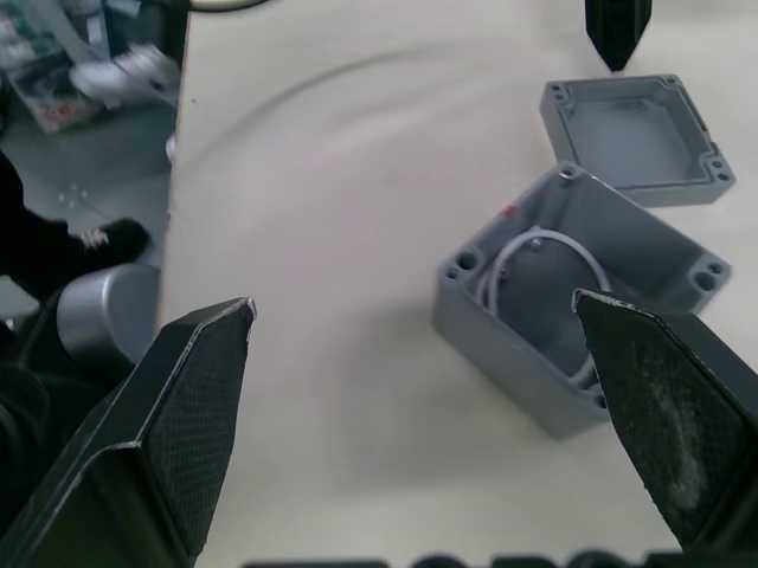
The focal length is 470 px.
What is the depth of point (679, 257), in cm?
16.1
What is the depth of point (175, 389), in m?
0.065
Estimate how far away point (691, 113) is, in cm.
23.6
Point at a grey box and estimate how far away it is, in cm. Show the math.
Location: (635, 130)
Opposite edges: (553, 147), (709, 138)
Span in pixels = √((709 - 553)² + (147 - 138)²) = 156 px
True span ≈ 7.5 cm
Distance from the camera = focal length × true span / span in pixels = 470 × 7.5 / 156 = 22.6 cm
